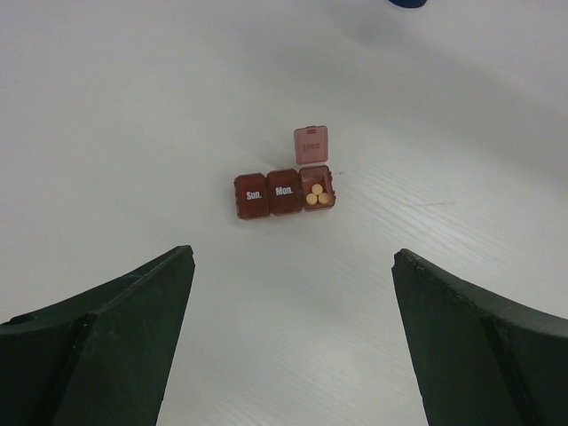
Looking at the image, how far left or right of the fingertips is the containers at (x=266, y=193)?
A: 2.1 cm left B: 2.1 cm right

A: 2.1 cm left

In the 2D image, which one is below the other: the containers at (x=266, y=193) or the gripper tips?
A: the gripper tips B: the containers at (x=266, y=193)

A: the gripper tips

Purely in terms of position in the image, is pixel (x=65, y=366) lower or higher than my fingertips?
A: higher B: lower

B: lower

